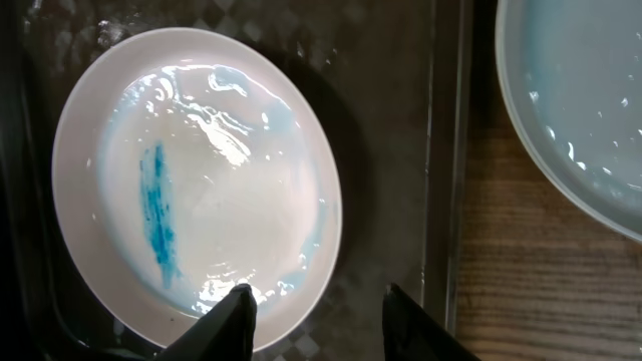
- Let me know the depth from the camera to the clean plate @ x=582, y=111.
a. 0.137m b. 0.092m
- a
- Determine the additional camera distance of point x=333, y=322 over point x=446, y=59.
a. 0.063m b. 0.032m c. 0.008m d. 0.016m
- b
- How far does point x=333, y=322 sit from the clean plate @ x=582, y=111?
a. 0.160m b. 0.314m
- a
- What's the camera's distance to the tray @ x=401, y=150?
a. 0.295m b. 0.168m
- b
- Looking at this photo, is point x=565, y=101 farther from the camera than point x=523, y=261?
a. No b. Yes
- a
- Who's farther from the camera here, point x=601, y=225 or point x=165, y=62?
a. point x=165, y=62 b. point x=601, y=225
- a
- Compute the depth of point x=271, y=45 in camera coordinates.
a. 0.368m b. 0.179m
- b
